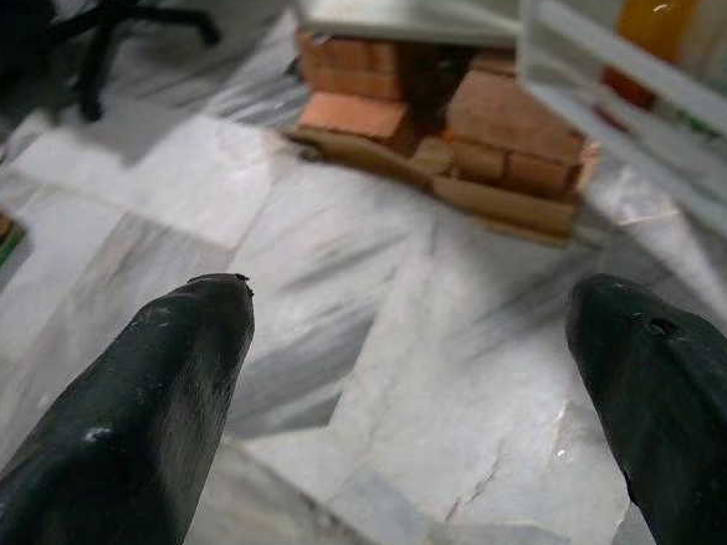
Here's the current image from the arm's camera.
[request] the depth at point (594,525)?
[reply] It's 63.7 cm away.
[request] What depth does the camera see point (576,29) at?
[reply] 51.1 cm from the camera.
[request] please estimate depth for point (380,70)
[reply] 91.2 cm from the camera.
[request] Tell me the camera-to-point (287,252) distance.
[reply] 94.1 cm, roughly.
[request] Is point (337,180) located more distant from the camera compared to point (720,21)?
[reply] yep
